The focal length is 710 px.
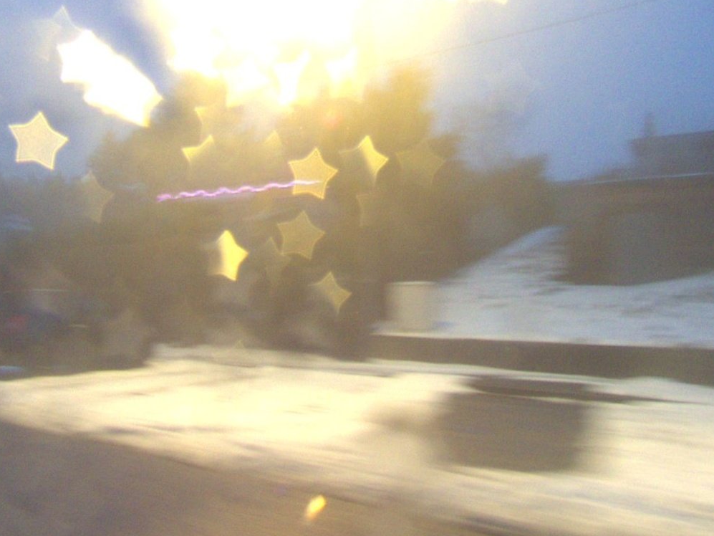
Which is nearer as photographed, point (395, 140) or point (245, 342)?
point (245, 342)

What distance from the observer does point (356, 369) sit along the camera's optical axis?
1271 centimetres

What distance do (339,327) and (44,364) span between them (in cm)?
533

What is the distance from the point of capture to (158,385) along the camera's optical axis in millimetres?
10745

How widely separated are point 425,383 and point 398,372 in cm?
163

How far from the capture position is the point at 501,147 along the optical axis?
74.9 feet

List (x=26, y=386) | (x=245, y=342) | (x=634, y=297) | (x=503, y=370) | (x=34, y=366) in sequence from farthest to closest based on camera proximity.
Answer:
(x=245, y=342) → (x=634, y=297) → (x=503, y=370) → (x=34, y=366) → (x=26, y=386)

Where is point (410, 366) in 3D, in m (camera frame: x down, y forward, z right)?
(1.70, 12.81, 0.92)

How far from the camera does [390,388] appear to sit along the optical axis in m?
10.7

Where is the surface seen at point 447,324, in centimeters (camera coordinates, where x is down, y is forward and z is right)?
(104, 1378, 169)

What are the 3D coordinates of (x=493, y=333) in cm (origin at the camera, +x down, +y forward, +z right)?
(112, 1279, 235)

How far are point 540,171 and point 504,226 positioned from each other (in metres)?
7.33

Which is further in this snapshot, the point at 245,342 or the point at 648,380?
the point at 245,342

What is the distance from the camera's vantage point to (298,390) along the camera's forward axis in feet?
34.4

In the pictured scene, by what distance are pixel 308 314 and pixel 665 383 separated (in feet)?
20.6

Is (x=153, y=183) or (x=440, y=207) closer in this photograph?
(x=440, y=207)

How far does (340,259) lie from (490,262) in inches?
189

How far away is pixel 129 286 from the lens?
16561 millimetres

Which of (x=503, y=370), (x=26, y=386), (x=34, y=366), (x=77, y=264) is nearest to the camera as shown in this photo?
(x=26, y=386)

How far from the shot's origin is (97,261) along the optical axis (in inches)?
673

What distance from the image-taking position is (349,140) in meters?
18.6

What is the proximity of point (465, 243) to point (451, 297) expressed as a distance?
4264mm

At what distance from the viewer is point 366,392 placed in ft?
34.5
